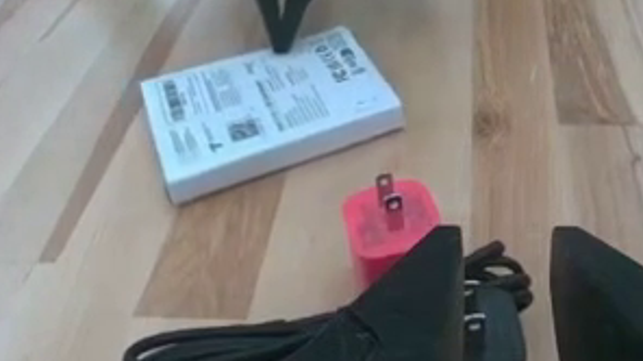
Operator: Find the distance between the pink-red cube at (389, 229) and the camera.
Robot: Relative to the camera, the pink-red cube at (389, 229) sits at a depth of 10.2 inches.
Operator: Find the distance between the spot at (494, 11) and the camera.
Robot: Relative to the camera, the spot at (494, 11) sits at a depth of 16.5 inches.
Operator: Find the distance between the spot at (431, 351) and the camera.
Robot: Relative to the camera, the spot at (431, 351) sits at a depth of 2.7 inches.
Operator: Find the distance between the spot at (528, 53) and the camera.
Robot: Relative to the camera, the spot at (528, 53) sits at a depth of 15.2 inches.
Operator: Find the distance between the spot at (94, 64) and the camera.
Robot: Relative to the camera, the spot at (94, 64) sits at a depth of 17.0 inches.
